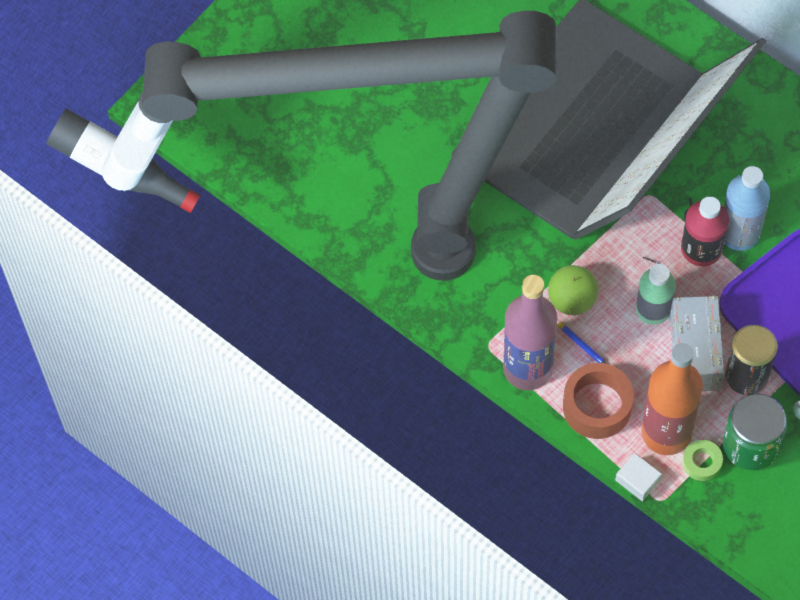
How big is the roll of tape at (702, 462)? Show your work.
Physical size ≈ 6.1 cm
Edges: (702, 440), (702, 480)
Size in pixels = 480 - 440 = 40 px
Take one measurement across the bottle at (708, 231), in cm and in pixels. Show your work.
Physical size ≈ 6.3 cm
Edges: (684, 227), (725, 235)
Size in pixels = sqrt((725 - 684)^2 + (235 - 227)^2) = 42 px
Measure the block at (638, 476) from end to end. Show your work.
Physical size ≈ 5.5 cm
Edges: (624, 465), (653, 488)
Size in pixels = sqrt((653 - 624)^2 + (488 - 465)^2) = 37 px
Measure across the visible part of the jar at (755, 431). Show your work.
Physical size ≈ 8.2 cm
Edges: (727, 424), (782, 439)
Size in pixels = sqrt((782 - 727)^2 + (439 - 424)^2) = 57 px
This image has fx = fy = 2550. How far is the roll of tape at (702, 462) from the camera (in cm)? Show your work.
Depth = focal length * physical size / size in pixels = 2550 * 6.1 / 40 = 388.9 cm
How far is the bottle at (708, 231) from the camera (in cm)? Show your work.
Depth = focal length * physical size / size in pixels = 2550 * 6.3 / 42 = 382.5 cm
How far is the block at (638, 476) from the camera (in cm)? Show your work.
Depth = focal length * physical size / size in pixels = 2550 * 5.5 / 37 = 379.1 cm
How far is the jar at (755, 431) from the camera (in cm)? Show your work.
Depth = focal length * physical size / size in pixels = 2550 * 8.2 / 57 = 366.8 cm
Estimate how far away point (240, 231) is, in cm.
495.5
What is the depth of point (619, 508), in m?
4.704
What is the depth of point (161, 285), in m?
4.911
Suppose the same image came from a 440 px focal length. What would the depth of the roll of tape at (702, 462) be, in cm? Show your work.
Depth = focal length * physical size / size in pixels = 440 * 6.1 / 40 = 67.1 cm
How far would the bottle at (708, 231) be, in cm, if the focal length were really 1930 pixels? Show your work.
Depth = focal length * physical size / size in pixels = 1930 * 6.3 / 42 = 289.5 cm
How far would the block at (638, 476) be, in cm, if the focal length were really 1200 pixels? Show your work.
Depth = focal length * physical size / size in pixels = 1200 * 5.5 / 37 = 178.4 cm
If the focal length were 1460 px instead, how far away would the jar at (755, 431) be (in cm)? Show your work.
Depth = focal length * physical size / size in pixels = 1460 * 8.2 / 57 = 210.0 cm
